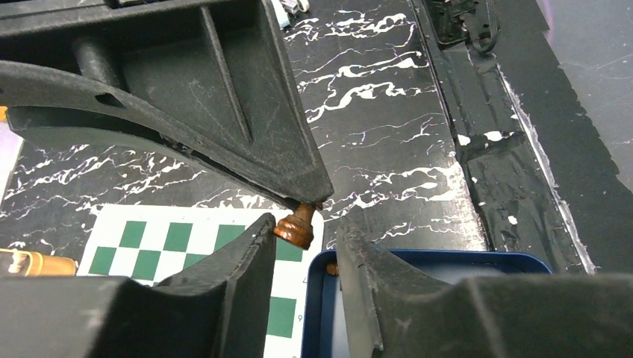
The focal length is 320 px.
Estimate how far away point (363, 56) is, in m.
0.423
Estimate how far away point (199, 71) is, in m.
0.117
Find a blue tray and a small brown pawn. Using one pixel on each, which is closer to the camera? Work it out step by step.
Blue tray: pixel (449, 266), depth: about 28.8 cm
Small brown pawn: pixel (293, 229), depth: about 12.2 cm
Compare the depths: 12.2 < 28.8
Answer: small brown pawn
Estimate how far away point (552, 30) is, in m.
0.355
